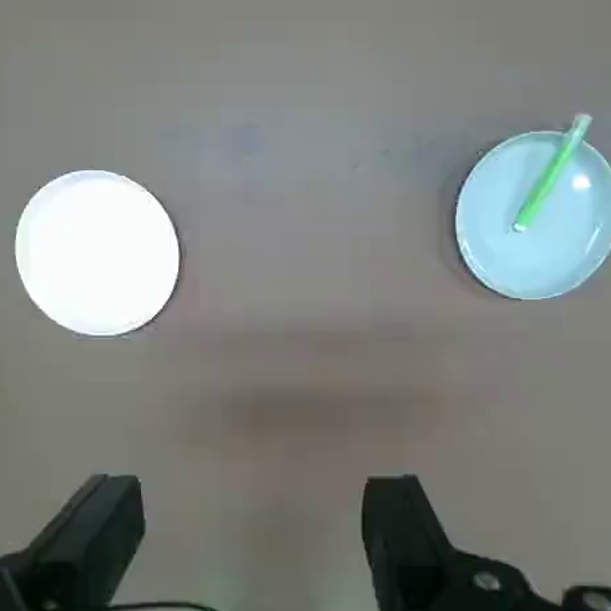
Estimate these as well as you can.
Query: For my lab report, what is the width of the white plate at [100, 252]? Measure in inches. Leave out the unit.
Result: 7.3
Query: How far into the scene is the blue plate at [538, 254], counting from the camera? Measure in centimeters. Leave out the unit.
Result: 59.0
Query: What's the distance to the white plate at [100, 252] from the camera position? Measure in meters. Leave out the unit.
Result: 0.585
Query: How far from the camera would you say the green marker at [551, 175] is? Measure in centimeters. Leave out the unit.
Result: 56.4
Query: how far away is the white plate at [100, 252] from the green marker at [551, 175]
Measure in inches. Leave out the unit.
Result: 20.1
